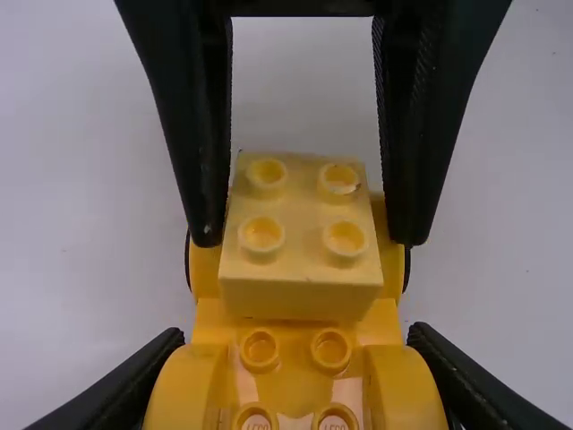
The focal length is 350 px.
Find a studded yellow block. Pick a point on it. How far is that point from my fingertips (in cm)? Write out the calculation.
Where the fingertips would meet: at (295, 345), depth ~ 9.5 cm
Studded yellow block: at (301, 257), depth ~ 7.3 cm
Forward = object depth - fingertip depth = 7.3 - 9.5 = -2.2 cm
Right of the fingertips ~ 0.1 cm
Down from the fingertips ~ -2.6 cm
Total distance = sqrt(forward**2 + right**2 + down**2) = sqrt((-2.2)**2 + 0.1**2 + (-2.6)**2) = 3.4 cm
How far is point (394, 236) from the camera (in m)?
0.08
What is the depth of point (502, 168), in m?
0.15
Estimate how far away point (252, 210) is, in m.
0.08
